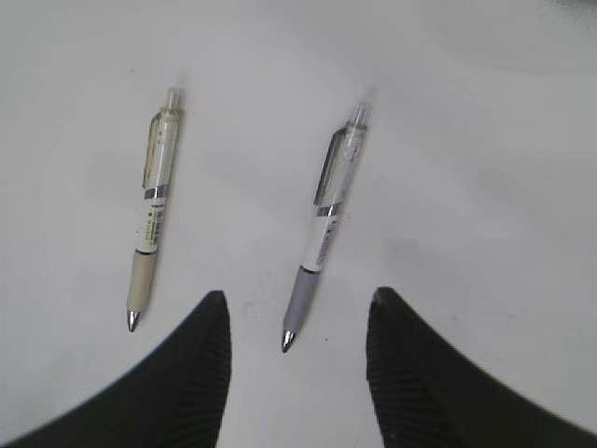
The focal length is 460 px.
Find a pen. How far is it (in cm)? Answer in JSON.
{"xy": [342, 151], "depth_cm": 23.5}
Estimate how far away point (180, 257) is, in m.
0.274
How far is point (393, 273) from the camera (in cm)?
25.2
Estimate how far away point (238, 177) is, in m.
0.257
